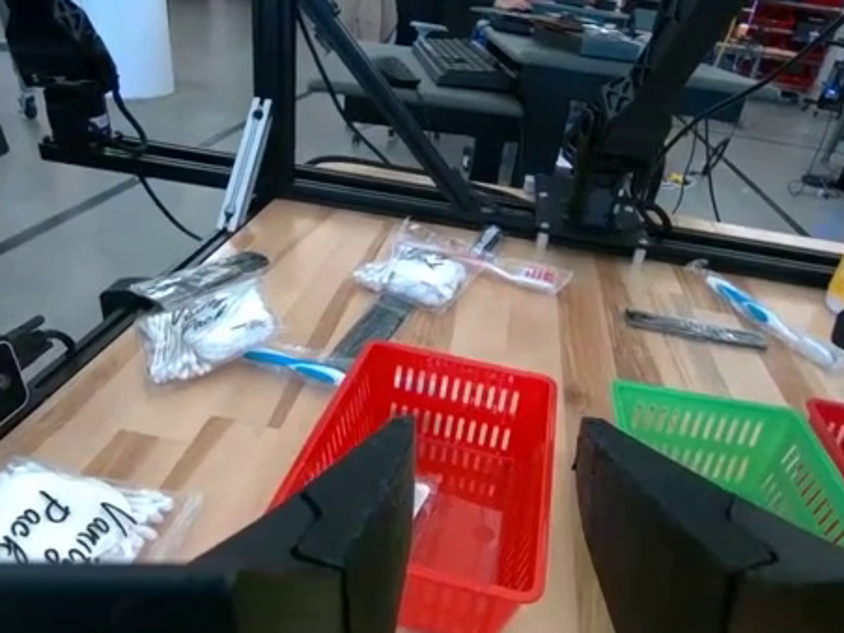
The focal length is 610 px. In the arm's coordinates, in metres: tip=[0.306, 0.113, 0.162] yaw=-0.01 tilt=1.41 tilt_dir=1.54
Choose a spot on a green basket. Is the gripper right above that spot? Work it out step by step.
Green basket: pixel (744, 441)
Going straight down, the gripper lands: below the picture
Error right in the picture ≈ 0.185 m
Error up in the picture ≈ 0.192 m
Picture right, in the arm's axes = (cos(yaw), sin(yaw)) = (cos(-0.01), sin(-0.01)) = (1.000, -0.010)
Picture up, in the arm's axes = (-sin(yaw), cos(yaw)) = (0.010, 1.000)
Move = error right × picture right + error up × picture up = 0.185 × (1.000, -0.010) + 0.192 × (0.010, 1.000) = (0.187, 0.190) m
Target = tip + move = (0.306, 0.113) + (0.187, 0.190) = (0.493, 0.303) m
Length of the move = √(0.187² + 0.190²) = 0.267 m
Lined up (within 0.02 m)? 0.267 ≥ 0.02, so no
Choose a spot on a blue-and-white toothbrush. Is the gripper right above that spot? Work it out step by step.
Blue-and-white toothbrush: pixel (309, 366)
Going straight down, the gripper lands: below the picture
Error right in the picture ≈ -0.082 m
Error up in the picture ≈ 0.256 m
Picture right, in the arm's axes = (cos(yaw), sin(yaw)) = (cos(-0.01), sin(-0.01)) = (1.000, -0.010)
Picture up, in the arm's axes = (-sin(yaw), cos(yaw)) = (0.010, 1.000)
Move = error right × picture right + error up × picture up = -0.082 × (1.000, -0.010) + 0.256 × (0.010, 1.000) = (-0.079, 0.257) m
Target = tip + move = (0.306, 0.113) + (-0.079, 0.257) = (0.227, 0.370) m
Length of the move = √((-0.079)² + 0.257²) = 0.269 m
Lined up (within 0.02 m)? 0.269 ≥ 0.02, so no
